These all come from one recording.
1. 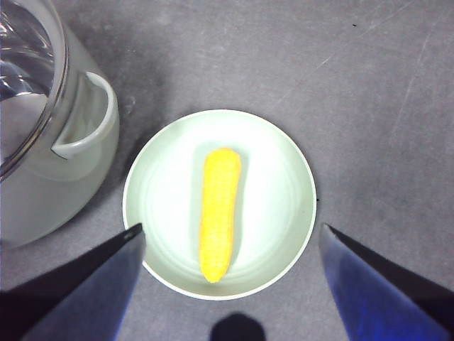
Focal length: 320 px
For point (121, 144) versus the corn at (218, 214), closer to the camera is the corn at (218, 214).
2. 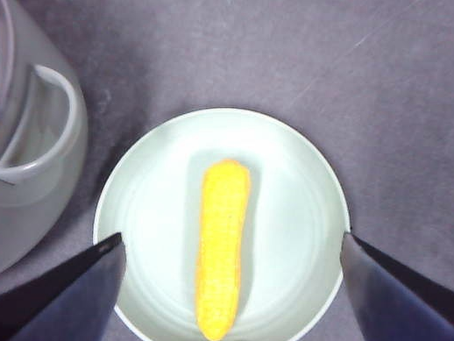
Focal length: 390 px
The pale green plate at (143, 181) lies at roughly 0.34 m from the camera.
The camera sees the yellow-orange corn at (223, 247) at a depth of 0.29 m.
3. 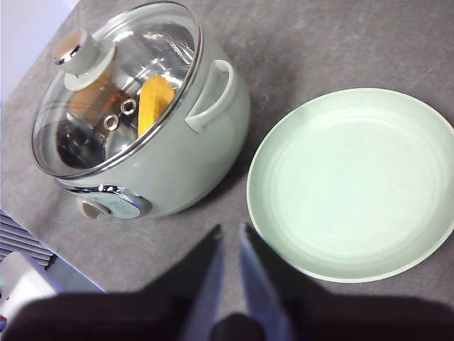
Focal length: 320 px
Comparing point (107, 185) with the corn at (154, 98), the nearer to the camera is point (107, 185).
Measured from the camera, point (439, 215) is 0.27 m away.
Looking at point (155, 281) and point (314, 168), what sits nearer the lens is point (155, 281).
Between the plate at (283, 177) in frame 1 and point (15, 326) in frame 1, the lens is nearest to point (15, 326) in frame 1.
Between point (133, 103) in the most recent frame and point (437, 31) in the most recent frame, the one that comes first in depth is point (437, 31) in the most recent frame.
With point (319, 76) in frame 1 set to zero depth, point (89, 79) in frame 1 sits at -0.14 m.
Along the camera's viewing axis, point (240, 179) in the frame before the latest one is 0.31 m out.
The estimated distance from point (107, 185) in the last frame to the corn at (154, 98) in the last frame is 0.13 m.
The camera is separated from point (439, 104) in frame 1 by 0.39 m.
